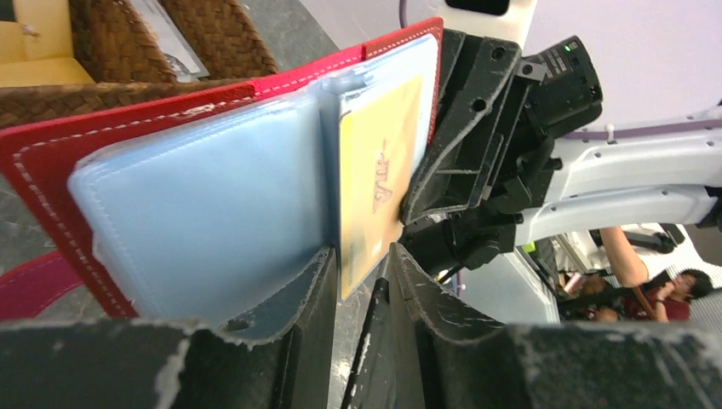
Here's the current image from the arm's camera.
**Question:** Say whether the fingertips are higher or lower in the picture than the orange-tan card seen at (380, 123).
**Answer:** lower

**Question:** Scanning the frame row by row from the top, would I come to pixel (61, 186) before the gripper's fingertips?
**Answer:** yes

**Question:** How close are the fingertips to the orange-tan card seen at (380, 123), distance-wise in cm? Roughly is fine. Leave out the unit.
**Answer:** 5

